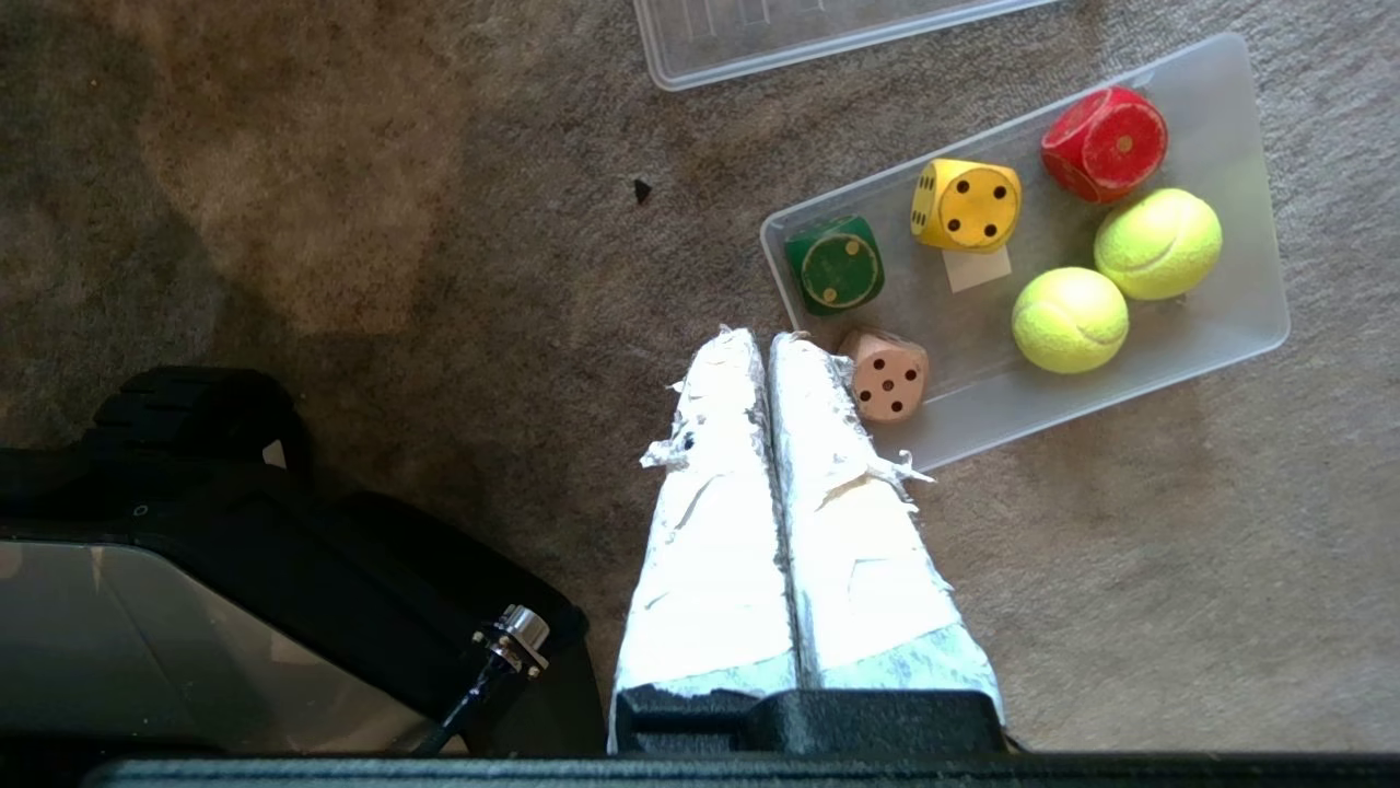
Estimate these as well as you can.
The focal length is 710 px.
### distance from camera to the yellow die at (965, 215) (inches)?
16.3 in.

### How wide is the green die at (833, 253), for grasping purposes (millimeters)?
51 mm.

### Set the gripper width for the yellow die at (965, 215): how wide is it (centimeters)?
6.1 cm.

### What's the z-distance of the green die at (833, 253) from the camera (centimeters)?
42.2 cm.

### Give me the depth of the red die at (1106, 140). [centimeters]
40.1 cm.

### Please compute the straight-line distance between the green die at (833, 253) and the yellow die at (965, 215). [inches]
3.1 in.

